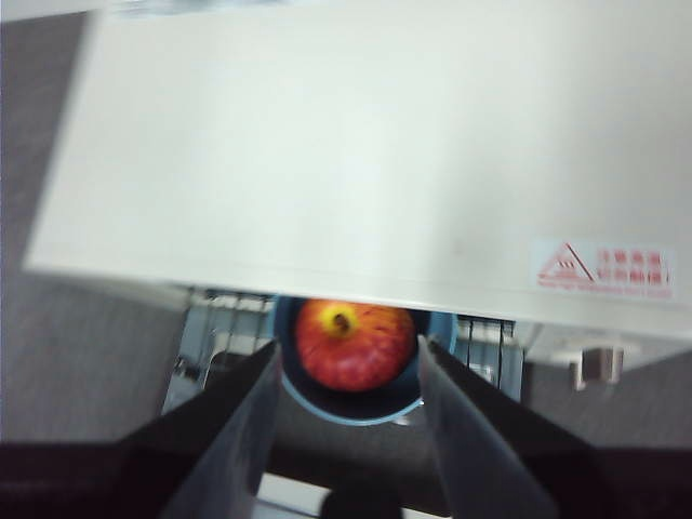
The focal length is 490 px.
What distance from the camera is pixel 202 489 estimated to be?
0.258 feet

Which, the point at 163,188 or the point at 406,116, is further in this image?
the point at 163,188

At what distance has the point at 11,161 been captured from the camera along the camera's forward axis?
599mm

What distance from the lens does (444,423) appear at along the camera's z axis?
0.360 ft

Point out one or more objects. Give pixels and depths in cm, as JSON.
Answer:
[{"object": "red-printed label", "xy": [600, 267], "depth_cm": 20.2}, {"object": "apple", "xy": [356, 344], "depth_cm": 28.1}]

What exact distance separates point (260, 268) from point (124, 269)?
7.9 centimetres

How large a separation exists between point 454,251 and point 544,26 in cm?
11.8

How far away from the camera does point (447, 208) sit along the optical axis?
0.23 m

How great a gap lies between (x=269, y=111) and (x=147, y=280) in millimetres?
112

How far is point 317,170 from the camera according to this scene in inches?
9.77

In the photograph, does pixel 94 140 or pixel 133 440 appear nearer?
pixel 133 440

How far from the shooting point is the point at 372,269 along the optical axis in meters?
0.23

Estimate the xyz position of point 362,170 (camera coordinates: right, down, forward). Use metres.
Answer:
(0.004, -0.044, 0.241)

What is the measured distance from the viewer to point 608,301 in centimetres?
19.8

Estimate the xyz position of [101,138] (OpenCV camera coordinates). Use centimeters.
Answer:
(-15.1, -7.1, 29.1)

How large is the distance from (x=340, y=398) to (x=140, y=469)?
246 millimetres

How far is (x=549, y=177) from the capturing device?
0.709 ft

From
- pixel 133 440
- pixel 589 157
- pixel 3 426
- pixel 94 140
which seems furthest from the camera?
pixel 3 426
